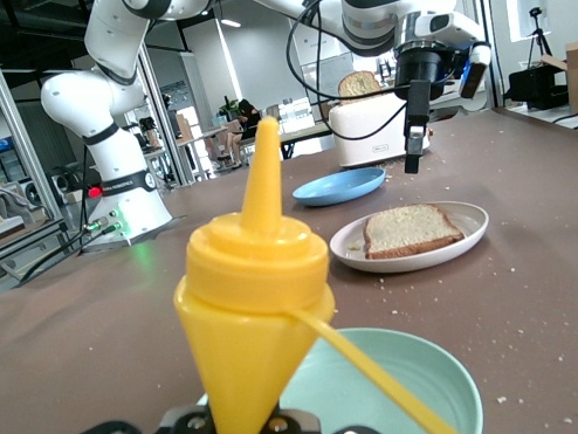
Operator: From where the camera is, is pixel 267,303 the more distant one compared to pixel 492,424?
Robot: No.
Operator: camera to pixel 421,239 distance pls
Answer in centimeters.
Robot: 54.2 centimeters.
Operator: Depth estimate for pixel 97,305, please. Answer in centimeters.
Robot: 68.9 centimeters.
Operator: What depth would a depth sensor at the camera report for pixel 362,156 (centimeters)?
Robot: 114.9 centimeters.
